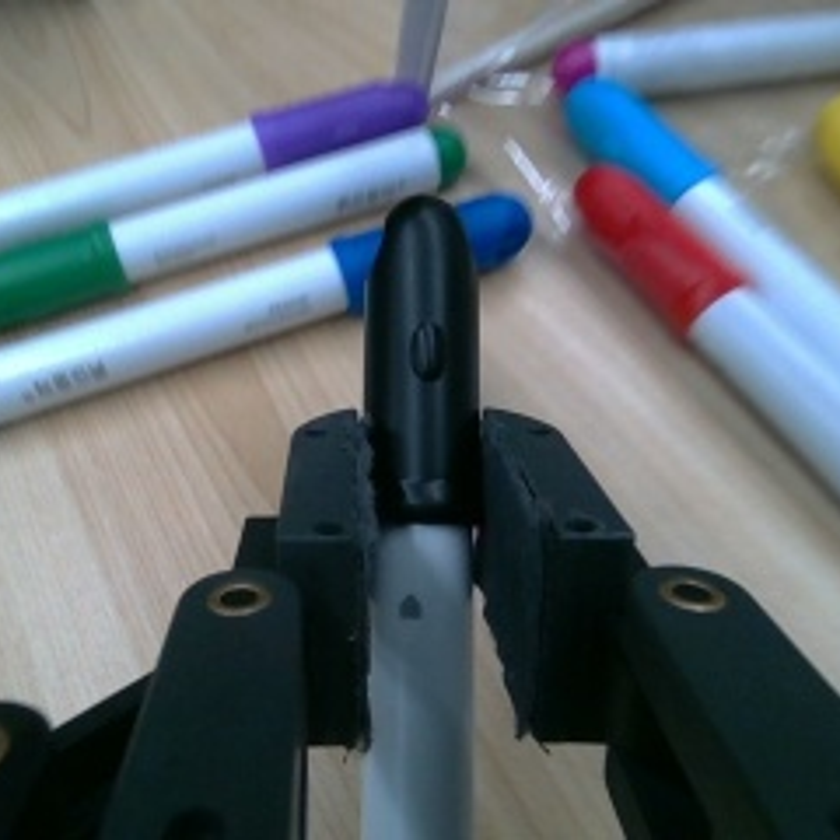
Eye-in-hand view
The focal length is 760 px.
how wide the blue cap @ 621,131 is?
about 1.5 cm
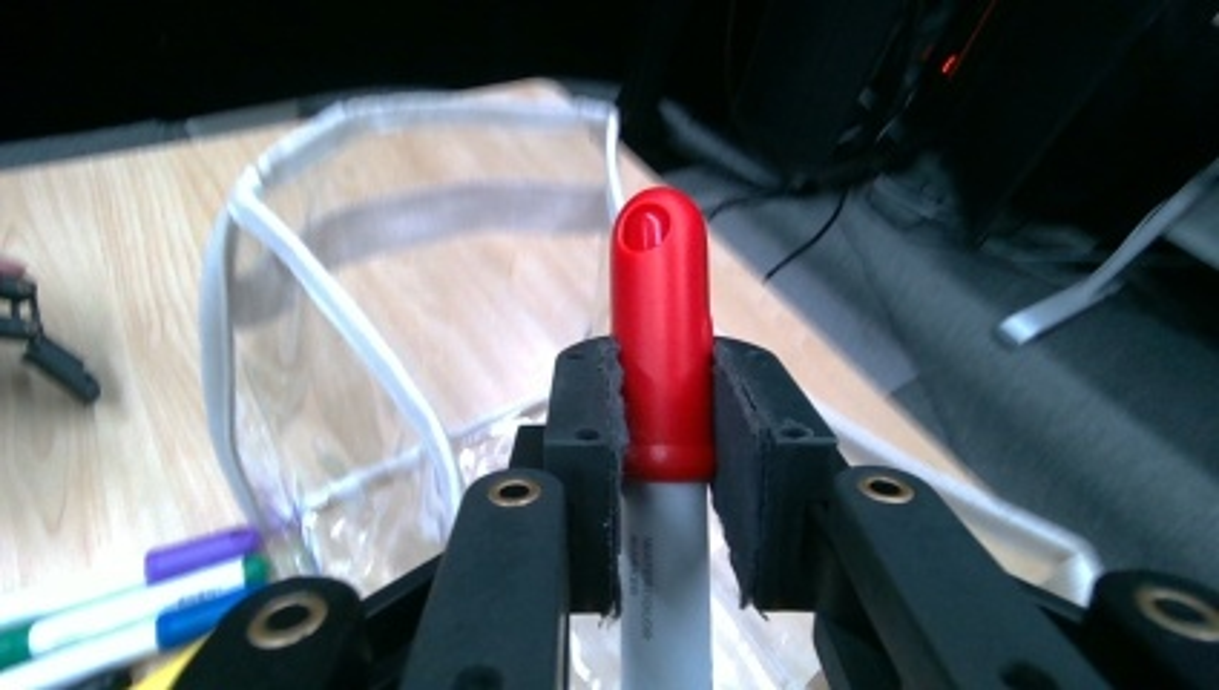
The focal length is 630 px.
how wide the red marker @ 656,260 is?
about 1.6 cm
